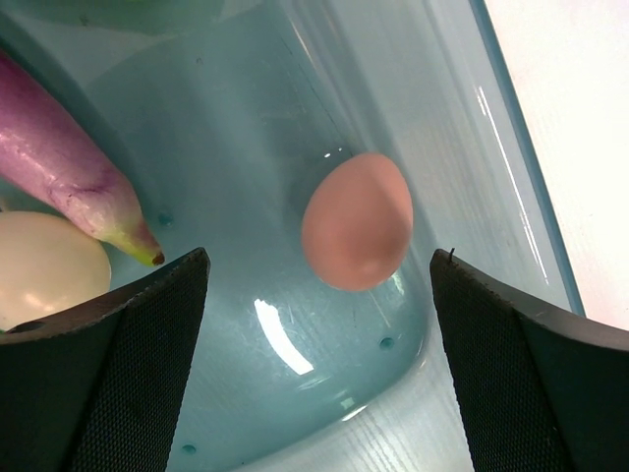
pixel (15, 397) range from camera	2.5 in
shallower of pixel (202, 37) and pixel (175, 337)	pixel (175, 337)
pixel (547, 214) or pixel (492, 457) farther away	pixel (547, 214)
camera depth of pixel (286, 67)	6.7 in
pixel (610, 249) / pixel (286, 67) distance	7.8 in
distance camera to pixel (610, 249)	8.3 in
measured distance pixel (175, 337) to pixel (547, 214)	7.5 in
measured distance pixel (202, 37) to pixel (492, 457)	7.1 in
